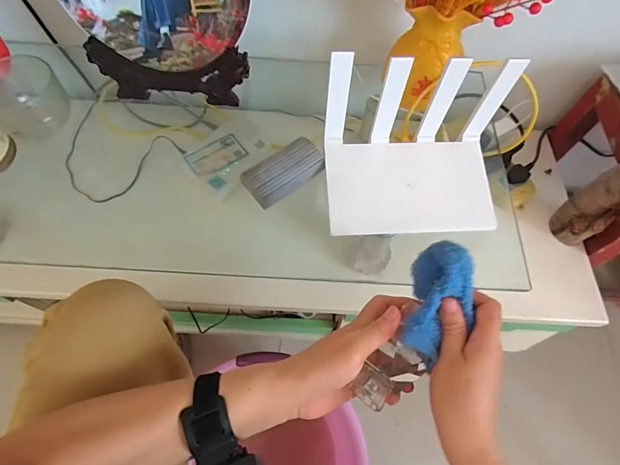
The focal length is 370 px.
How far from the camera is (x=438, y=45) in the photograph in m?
0.507

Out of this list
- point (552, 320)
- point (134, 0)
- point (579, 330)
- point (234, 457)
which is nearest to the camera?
point (234, 457)

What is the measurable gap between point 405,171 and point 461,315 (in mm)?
245

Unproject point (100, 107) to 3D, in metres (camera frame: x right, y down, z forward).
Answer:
(-0.388, -0.232, 0.684)

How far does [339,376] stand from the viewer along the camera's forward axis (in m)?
0.321

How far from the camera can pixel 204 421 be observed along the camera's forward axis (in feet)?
0.972

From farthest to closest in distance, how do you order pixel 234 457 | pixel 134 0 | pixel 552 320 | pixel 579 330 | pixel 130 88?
pixel 579 330, pixel 552 320, pixel 130 88, pixel 134 0, pixel 234 457

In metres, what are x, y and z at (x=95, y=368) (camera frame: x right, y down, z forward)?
(-0.194, 0.123, 0.335)

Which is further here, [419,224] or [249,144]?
[249,144]

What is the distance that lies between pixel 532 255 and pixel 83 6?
812mm

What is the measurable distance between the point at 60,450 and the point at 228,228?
434 millimetres

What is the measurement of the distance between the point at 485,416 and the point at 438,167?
0.328m

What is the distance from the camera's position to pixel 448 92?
0.449m

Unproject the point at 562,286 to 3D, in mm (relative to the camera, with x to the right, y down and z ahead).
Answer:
(436, 93, 640)

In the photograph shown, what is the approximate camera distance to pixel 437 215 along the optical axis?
19.80 inches

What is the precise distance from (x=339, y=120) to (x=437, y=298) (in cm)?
26.7

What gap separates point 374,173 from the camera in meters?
0.516

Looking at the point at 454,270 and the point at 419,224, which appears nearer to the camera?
the point at 454,270

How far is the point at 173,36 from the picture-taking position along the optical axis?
51.6 cm

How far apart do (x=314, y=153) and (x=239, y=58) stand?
0.168 meters

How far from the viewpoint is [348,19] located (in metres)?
0.666

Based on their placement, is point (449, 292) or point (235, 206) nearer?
point (449, 292)

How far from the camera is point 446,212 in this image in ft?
1.648
